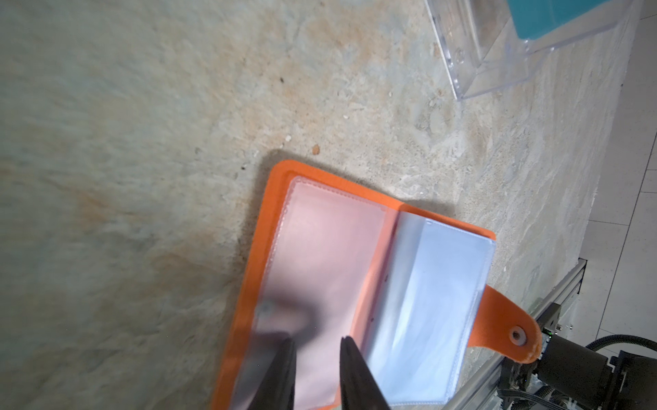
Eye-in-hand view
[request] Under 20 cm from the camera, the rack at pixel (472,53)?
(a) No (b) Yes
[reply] b
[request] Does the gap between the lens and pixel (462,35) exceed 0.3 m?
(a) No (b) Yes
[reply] a
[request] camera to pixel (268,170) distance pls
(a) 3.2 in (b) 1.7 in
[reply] a
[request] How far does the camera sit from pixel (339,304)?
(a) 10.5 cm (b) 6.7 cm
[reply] a
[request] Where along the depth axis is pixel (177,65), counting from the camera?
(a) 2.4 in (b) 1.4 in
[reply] a
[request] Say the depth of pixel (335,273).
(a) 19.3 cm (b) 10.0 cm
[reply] b
